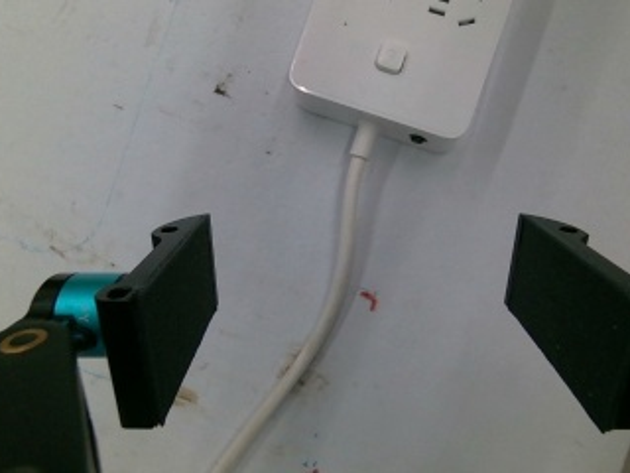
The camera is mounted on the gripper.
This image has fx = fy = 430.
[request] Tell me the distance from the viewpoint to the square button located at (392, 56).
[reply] About 191 millimeters
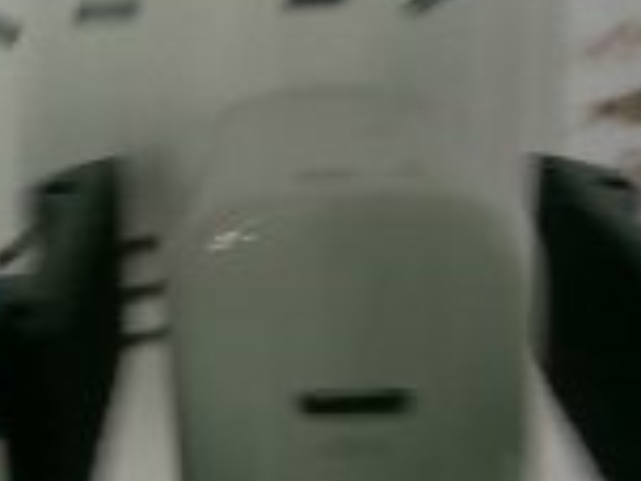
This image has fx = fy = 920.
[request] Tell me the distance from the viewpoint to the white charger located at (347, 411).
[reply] About 83 millimeters
